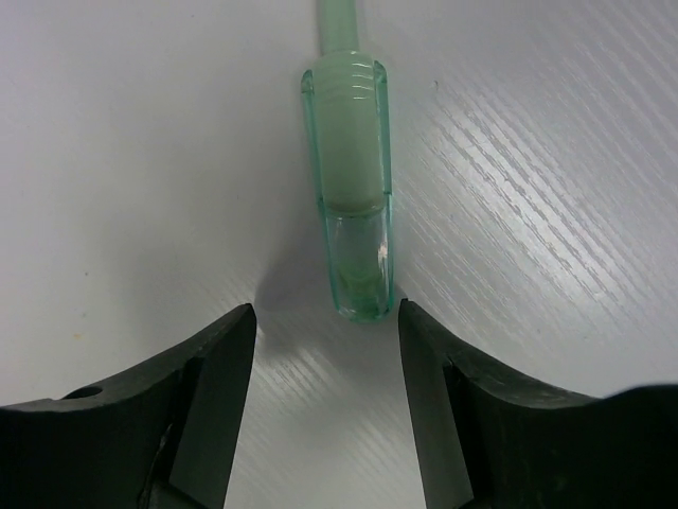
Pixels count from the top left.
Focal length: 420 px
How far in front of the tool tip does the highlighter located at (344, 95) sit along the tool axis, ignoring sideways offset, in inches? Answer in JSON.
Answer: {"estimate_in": 1.8}
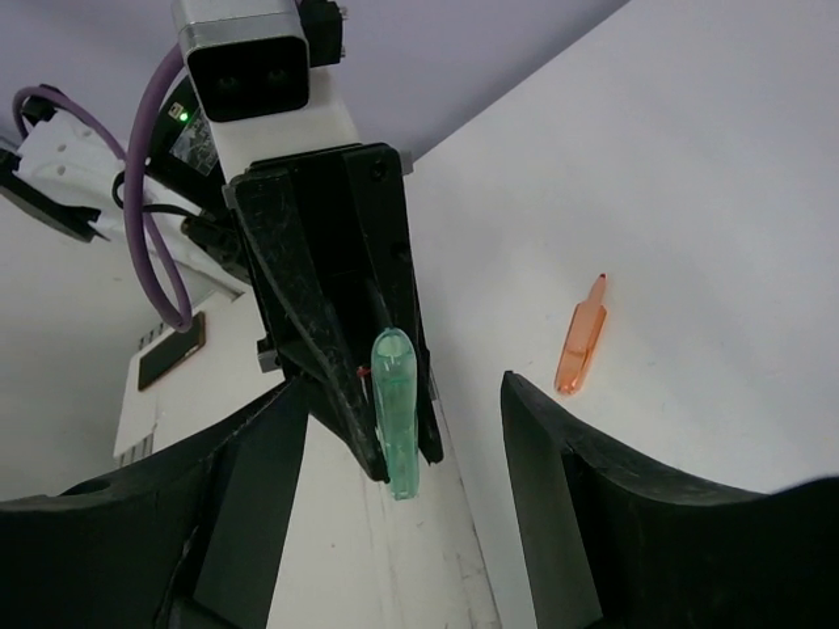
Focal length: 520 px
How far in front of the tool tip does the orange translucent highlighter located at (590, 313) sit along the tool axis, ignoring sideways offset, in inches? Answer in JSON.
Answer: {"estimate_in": 8.3}
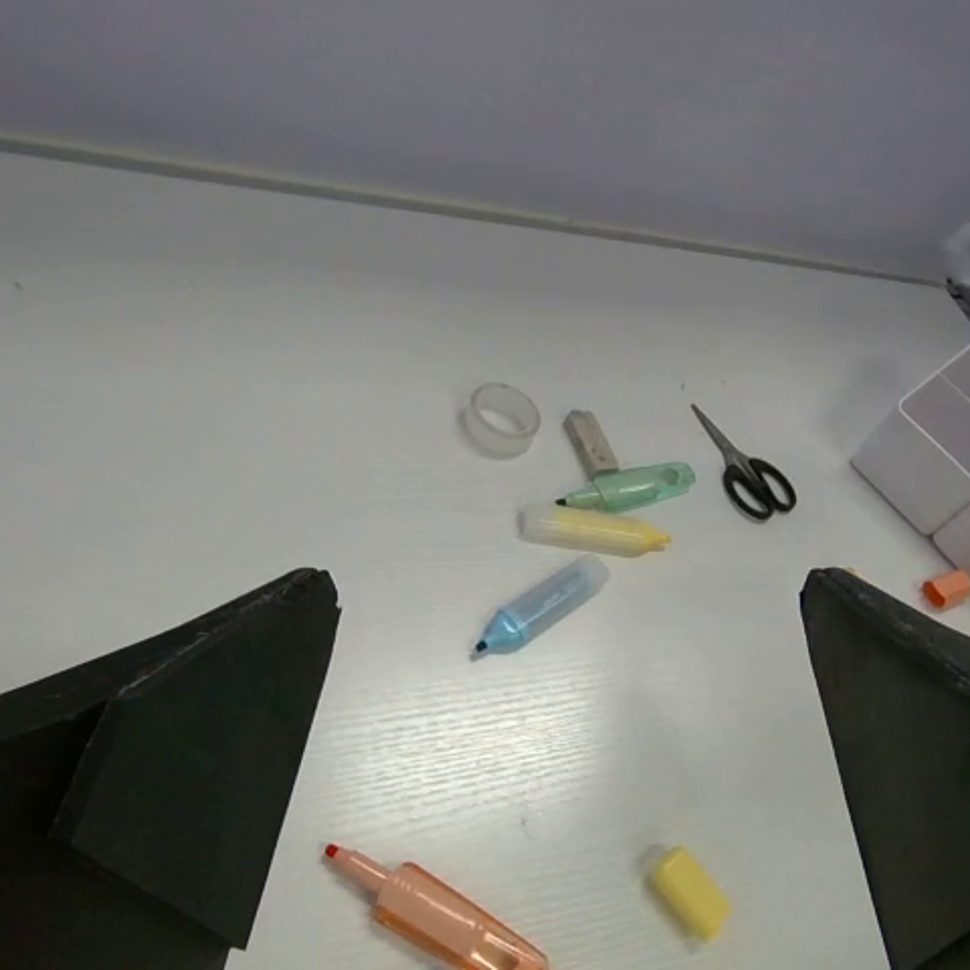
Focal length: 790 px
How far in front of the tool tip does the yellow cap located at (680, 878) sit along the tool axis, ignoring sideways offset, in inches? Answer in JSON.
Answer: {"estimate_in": 0.7}
